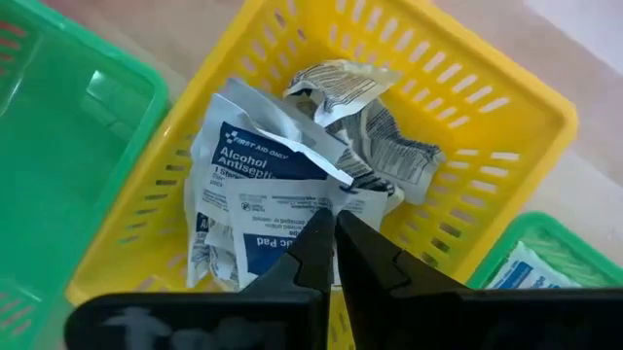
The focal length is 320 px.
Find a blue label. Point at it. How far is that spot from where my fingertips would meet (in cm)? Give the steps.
Where the fingertips would meet: pixel (340, 227), depth ≈ 10.9 cm
Blue label: pixel (249, 155), depth ≈ 11.7 cm
Forward = object depth − fingertip depth = 11.7 − 10.9 = 0.8 cm
Right of the fingertips ≈ -3.3 cm
Down from the fingertips ≈ -2.5 cm
Total distance = √(forward² + right² + down²) = √(0.8² + (-3.3)² + (-2.5)²) = 4.2 cm
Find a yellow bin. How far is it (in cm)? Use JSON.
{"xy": [470, 105], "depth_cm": 12.9}
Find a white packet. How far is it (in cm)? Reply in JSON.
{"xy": [527, 272], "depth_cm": 12.9}
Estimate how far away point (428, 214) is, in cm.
14.3
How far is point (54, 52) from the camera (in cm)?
15.8
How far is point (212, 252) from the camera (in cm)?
13.7
